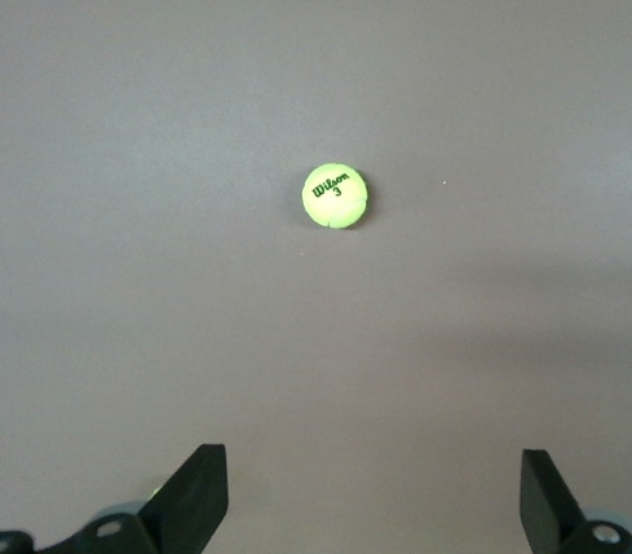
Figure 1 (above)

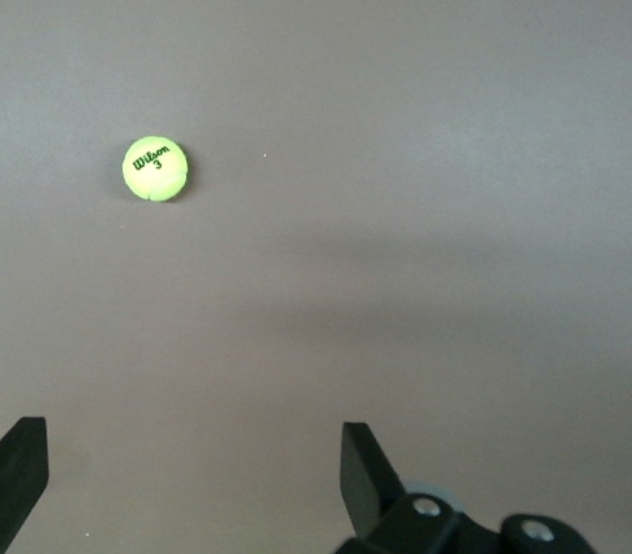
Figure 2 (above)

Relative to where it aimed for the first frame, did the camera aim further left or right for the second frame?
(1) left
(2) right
(2)
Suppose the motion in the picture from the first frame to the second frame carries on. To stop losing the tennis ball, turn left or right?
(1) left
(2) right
(1)
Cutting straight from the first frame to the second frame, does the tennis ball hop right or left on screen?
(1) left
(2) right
(1)
